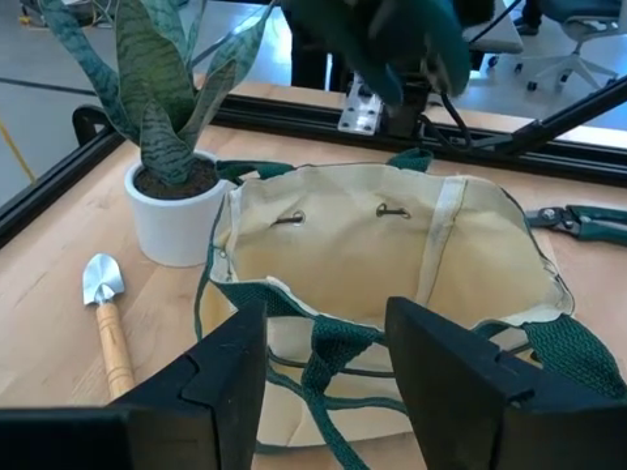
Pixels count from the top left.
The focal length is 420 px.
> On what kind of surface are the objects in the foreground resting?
They are resting on a light wooden tabletop.
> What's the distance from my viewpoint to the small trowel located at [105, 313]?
32.6 cm
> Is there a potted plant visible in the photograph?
Yes, there is.
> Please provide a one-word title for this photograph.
Gardening
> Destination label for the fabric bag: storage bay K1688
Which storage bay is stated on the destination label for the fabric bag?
Storage bay K1688
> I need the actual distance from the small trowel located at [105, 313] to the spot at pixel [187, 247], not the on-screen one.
8.8 cm
